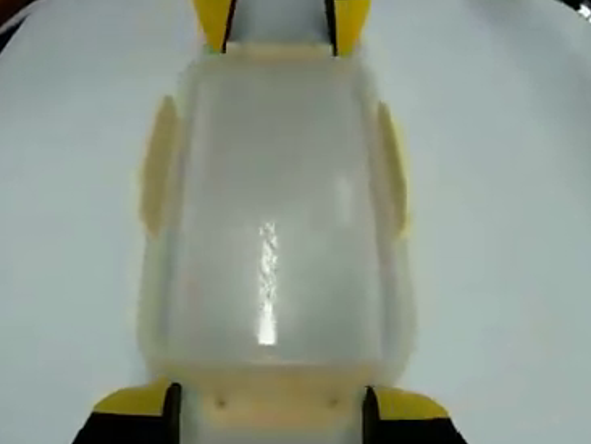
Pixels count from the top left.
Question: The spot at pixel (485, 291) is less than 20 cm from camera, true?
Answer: yep

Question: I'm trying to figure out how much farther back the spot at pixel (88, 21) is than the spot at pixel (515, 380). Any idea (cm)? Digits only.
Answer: 8.7

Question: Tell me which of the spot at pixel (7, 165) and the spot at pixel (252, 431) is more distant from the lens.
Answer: spot at pixel (7, 165)

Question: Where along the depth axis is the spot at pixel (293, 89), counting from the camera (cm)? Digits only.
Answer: 17.8

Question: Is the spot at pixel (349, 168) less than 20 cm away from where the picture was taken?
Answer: yep

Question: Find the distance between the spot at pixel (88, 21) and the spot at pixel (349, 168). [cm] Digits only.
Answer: 25.4

